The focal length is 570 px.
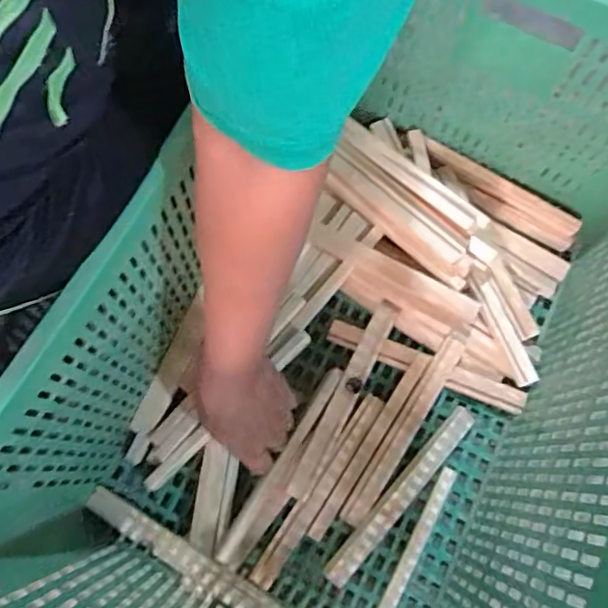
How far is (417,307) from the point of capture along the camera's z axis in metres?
0.656

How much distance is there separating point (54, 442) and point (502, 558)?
39.2 cm

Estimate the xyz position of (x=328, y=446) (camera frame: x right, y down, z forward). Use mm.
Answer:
(26, 153, 613)

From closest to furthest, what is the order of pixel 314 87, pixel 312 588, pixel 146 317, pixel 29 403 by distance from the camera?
pixel 314 87
pixel 29 403
pixel 146 317
pixel 312 588

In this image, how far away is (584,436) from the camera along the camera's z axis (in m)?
0.464

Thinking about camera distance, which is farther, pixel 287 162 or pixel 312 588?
pixel 312 588

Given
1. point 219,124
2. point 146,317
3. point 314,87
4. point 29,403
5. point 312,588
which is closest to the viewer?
point 314,87

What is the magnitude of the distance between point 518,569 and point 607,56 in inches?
17.23

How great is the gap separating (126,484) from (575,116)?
1.993ft

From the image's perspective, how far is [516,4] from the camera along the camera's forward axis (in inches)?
19.30

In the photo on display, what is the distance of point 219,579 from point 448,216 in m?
0.439

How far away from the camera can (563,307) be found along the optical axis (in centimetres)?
65.6

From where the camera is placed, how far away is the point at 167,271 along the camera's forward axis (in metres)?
0.500

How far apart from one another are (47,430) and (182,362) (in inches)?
7.77

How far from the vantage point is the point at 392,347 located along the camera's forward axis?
2.122ft

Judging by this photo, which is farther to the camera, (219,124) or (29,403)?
(29,403)

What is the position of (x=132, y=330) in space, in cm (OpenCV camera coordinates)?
(-14.8, 2.3, 49.4)

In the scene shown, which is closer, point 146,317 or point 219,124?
point 219,124

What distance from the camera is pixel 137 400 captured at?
602 millimetres

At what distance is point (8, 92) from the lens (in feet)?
0.912

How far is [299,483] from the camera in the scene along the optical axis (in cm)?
60.3

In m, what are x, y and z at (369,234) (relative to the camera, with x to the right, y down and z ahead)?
(0.076, -0.080, 0.665)

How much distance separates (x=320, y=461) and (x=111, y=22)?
0.461 m
